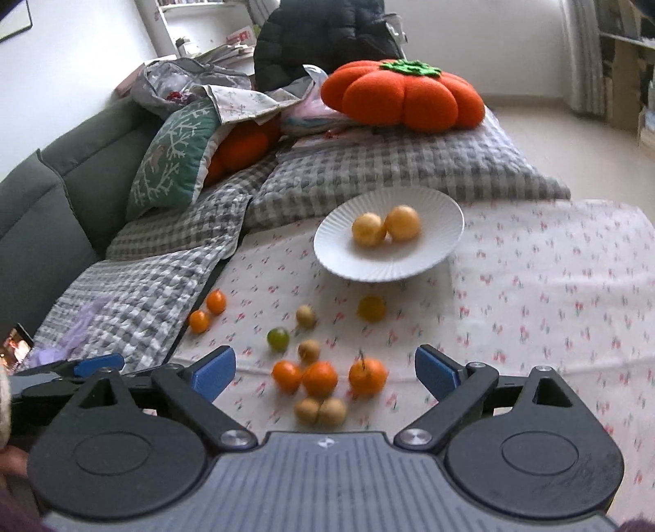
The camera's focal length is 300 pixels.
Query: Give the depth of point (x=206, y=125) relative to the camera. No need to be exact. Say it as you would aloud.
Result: Six hundred millimetres.
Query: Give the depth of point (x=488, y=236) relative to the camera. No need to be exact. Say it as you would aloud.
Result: Three hundred ninety-three millimetres.
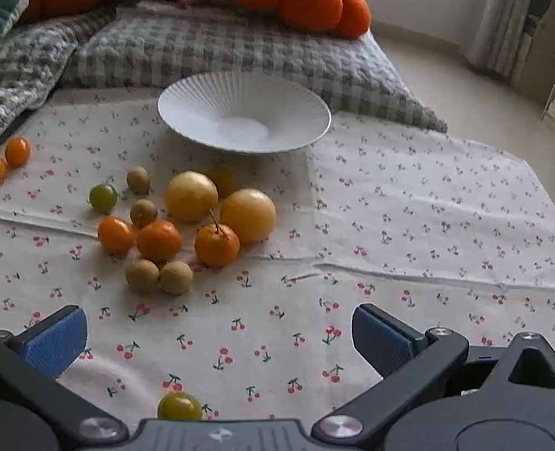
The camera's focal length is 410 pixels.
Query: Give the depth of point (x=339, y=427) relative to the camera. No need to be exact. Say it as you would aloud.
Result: Sixty millimetres.
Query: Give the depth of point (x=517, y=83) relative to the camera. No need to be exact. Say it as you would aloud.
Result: Two thousand seventy-four millimetres.
